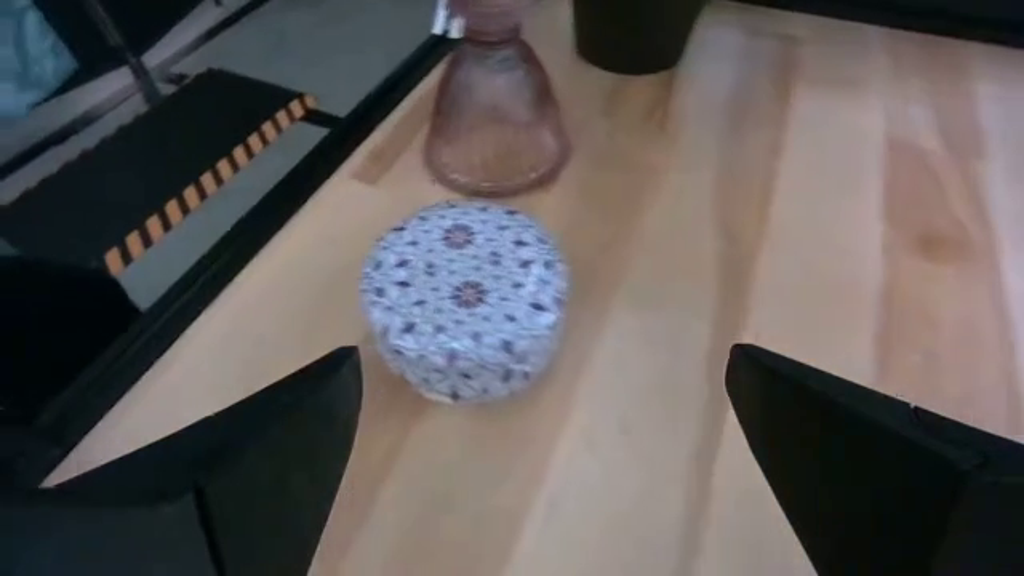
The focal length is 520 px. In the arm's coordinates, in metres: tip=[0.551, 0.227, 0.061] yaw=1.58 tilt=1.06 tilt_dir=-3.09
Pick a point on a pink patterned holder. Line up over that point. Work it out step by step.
Pink patterned holder: pixel (464, 288)
Spot straight below the gripper: (560, 482)
Offset right in the image ≈ -0.025 m
Offset up in the image ≈ 0.039 m
Image right, in the arm's axes = (cos(yaw), sin(yaw)) = (cos(1.58), sin(1.58)) = (-0.009, 1.000)
Image up, in the arm's axes = (-sin(yaw), cos(yaw)) = (-1.000, -0.009)
Move = offset right × image right + offset up × image up = -0.025 × (-0.009, 1.000) + 0.039 × (-1.000, -0.009) = (-0.039, -0.025) m
Target = tip + move = (0.551, 0.227) + (-0.039, -0.025) = (0.512, 0.202) m
Distance to move = √((-0.039)² + (-0.025)²) = 0.046 m
Lined up already (within 0.02 m)? 0.046 ≥ 0.02, so no
